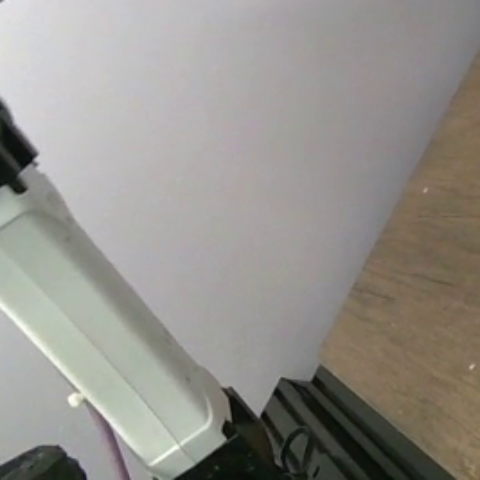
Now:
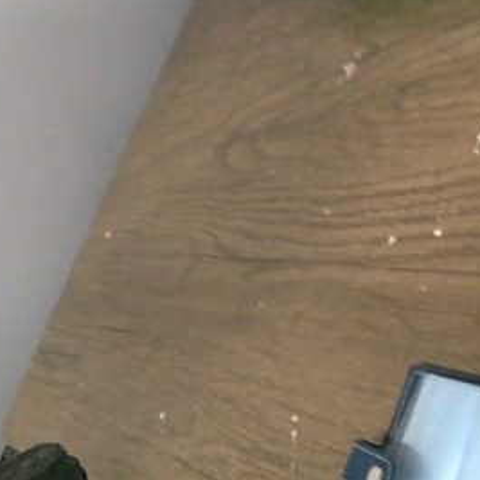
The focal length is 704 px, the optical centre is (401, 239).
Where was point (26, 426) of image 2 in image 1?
[339, 353]
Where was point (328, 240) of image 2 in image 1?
out of view
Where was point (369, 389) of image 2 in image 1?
out of view
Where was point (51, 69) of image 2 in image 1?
[387, 32]
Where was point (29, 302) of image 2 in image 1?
[348, 244]
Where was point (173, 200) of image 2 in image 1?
out of view
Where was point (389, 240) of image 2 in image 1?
out of view
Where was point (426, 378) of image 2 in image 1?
out of view
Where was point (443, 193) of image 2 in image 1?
out of view
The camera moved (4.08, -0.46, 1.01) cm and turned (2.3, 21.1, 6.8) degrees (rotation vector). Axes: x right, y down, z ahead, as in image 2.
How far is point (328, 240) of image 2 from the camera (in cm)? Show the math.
In image 1: out of view, so can't triangulate
Estimated depth ≈ 42.4 cm
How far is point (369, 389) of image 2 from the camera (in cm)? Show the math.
In image 1: out of view, so can't triangulate
Estimated depth ≈ 35.1 cm
